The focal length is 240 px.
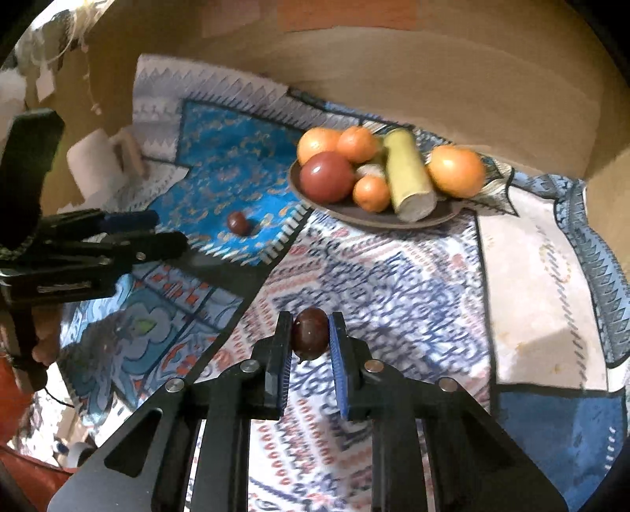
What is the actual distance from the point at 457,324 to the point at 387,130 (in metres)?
0.29

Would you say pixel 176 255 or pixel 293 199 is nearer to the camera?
pixel 176 255

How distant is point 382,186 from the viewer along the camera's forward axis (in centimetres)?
19.8

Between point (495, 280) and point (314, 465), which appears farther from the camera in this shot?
point (495, 280)

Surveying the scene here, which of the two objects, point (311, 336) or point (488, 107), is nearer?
point (311, 336)

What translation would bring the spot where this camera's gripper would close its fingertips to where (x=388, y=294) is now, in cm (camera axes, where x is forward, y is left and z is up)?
(3.0, -5.4, 1.4)

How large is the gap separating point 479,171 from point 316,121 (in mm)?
246

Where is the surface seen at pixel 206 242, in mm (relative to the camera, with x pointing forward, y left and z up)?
(217, 96, 18)

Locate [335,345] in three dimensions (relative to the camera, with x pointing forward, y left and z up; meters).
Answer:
(0.094, -0.011, -0.034)

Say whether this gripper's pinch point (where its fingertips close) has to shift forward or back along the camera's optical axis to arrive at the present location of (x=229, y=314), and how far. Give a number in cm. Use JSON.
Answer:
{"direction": "forward", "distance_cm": 3.0}

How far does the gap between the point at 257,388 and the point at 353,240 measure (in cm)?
15.3

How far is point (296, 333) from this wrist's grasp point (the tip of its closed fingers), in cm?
1.6

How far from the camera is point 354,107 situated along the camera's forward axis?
31.8 centimetres

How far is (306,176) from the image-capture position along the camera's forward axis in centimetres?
21.3

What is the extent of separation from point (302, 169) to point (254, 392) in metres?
0.20

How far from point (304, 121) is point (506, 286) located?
1.081 feet

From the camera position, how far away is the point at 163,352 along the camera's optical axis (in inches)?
5.22

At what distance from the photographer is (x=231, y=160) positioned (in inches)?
13.05

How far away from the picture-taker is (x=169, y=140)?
30.2 cm

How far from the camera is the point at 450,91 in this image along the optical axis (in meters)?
0.23

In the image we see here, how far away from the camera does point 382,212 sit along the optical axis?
0.696 ft

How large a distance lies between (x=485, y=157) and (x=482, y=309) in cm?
22.9

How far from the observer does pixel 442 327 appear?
0.451 ft

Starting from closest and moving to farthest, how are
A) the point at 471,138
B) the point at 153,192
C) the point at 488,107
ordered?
the point at 488,107 → the point at 471,138 → the point at 153,192

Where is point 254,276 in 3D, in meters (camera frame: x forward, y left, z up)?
(0.183, 0.040, -0.012)

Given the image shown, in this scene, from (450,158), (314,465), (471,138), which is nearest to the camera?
(314,465)

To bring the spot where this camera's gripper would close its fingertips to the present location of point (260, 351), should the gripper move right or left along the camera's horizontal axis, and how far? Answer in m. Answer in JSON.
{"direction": "left", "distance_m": 0.020}
